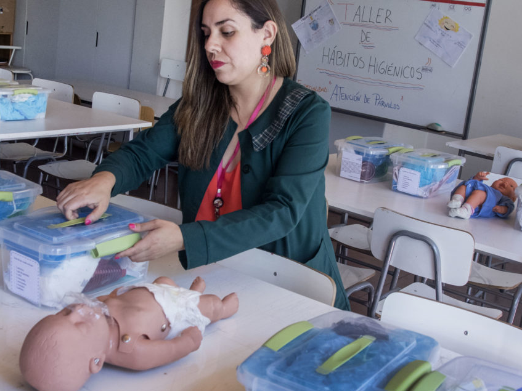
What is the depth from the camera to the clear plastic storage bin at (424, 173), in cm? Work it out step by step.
Edges: (391, 162), (465, 162)
Actual size across the view ≈ 32.5 cm
Size in pixels = 465 − 391 = 74 px
Focal length ≈ 680 px
Distance = focal length × actual size / size in pixels = 680 × 32.5 / 74 = 298.6 cm
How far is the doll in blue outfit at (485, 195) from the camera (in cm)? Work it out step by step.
Edges: (450, 198), (515, 196)
Actual size across the view ≈ 26.9 cm
Size in pixels = √((515 − 450)² + (198 − 196)²) = 65 px
Distance = focal length × actual size / size in pixels = 680 × 26.9 / 65 = 281.4 cm
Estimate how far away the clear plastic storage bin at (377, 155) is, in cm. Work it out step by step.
Edges: (335, 143), (412, 147)
Actual size across the view ≈ 36.3 cm
Size in pixels = √((412 − 335)² + (147 − 143)²) = 77 px
Distance = focal length × actual size / size in pixels = 680 × 36.3 / 77 = 320.6 cm
